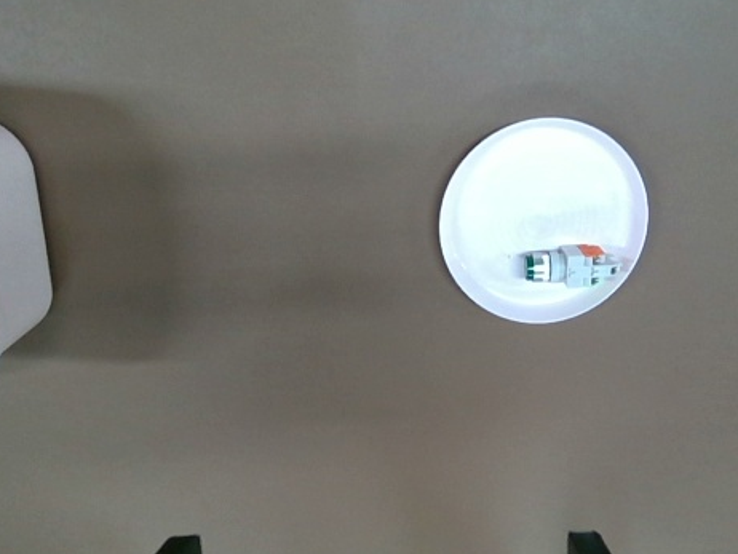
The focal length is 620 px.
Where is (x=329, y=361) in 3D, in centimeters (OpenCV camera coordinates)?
(-3.8, 8.5, 61.7)

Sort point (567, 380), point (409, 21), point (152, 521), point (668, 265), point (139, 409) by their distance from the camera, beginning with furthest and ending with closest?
point (152, 521)
point (139, 409)
point (567, 380)
point (668, 265)
point (409, 21)

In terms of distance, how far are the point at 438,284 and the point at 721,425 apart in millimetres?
334

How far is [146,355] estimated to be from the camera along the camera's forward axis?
63.1cm

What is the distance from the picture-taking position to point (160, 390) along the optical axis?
64.2cm

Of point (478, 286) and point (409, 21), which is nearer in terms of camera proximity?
point (409, 21)

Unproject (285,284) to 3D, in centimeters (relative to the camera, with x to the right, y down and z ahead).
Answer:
(-7.8, 0.8, 59.7)

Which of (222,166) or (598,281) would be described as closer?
(598,281)

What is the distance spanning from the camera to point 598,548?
12.8cm

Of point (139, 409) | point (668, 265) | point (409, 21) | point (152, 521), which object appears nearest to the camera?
point (409, 21)

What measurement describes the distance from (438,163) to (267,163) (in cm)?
15.1

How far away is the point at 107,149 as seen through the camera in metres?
0.57

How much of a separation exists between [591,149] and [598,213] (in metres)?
0.06

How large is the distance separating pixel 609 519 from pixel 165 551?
24.89 inches

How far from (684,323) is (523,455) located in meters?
0.21

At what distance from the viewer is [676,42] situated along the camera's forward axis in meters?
0.50

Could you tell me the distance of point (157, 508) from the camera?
689 millimetres

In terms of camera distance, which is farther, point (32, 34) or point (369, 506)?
point (369, 506)

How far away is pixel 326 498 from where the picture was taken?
66.6 centimetres

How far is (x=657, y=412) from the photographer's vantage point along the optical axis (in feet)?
1.98

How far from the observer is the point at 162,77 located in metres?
0.55

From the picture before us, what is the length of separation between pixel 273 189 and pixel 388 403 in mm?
238

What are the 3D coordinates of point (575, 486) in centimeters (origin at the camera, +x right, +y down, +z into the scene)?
(22.3, 22.6, 63.7)
